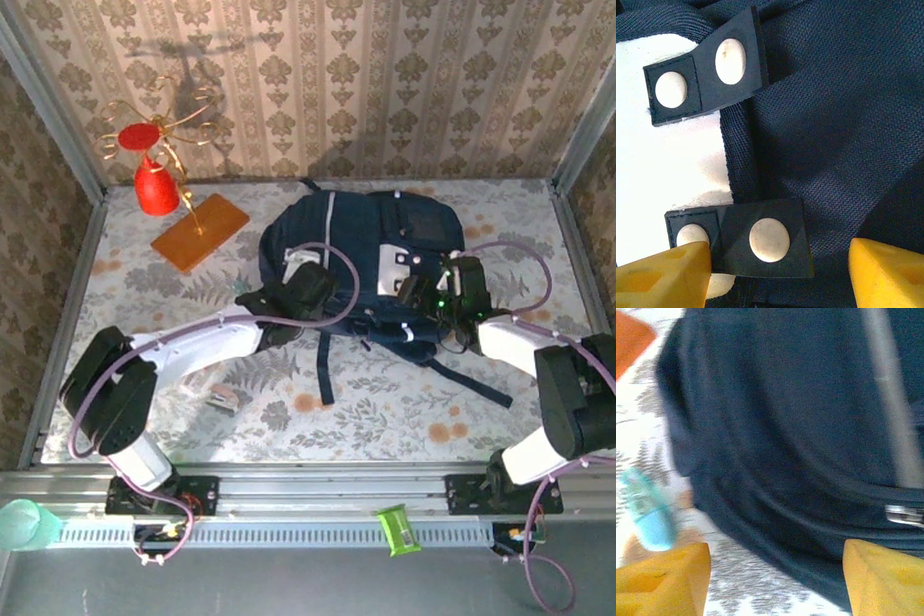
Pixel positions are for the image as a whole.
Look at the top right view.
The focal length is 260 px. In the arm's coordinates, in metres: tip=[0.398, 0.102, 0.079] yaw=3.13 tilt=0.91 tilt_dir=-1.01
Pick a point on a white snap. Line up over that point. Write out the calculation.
White snap: at (769, 239)
Going straight down, the gripper lands at: (780, 253)
Error right in the picture: about 0.005 m (measured in the arm's xy plane; from this camera angle, the point appears left of the landing spot)
Error up in the picture: about 0.005 m
Picture right, in the arm's axes = (cos(yaw), sin(yaw)) = (cos(3.13), sin(3.13)) = (-1.000, 0.012)
Picture up, in the arm's axes = (-sin(yaw), cos(yaw)) = (-0.012, -1.000)
Move = error right * picture right + error up * picture up = 0.005 * (-1.000, 0.012) + 0.005 * (-0.012, -1.000) = (-0.005, -0.005) m
Target = tip + move = (0.398, 0.102) + (-0.005, -0.005) = (0.393, 0.097) m
Length of the move = sqrt((-0.005)^2 + (-0.005)^2) = 0.007 m
Lined up before moving (within 0.02 m)? 0.007 < 0.02, so yes
